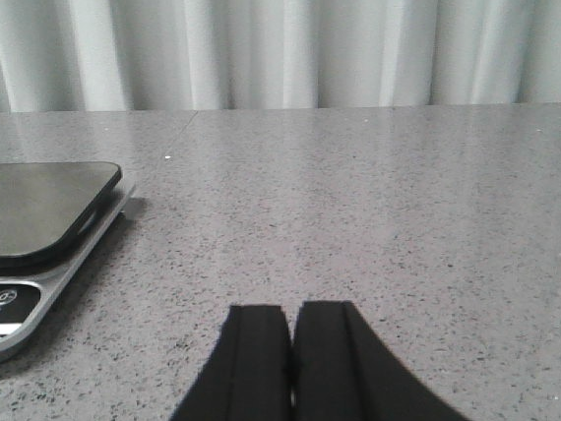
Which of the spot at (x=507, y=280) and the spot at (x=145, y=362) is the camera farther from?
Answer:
The spot at (x=507, y=280).
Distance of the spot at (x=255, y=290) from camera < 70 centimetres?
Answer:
Yes.
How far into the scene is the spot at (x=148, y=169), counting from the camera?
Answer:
48.2 centimetres.
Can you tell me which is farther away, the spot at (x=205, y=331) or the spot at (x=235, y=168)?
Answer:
The spot at (x=235, y=168).
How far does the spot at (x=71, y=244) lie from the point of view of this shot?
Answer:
29.9 centimetres.
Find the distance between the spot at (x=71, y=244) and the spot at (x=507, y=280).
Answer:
26.9 centimetres.
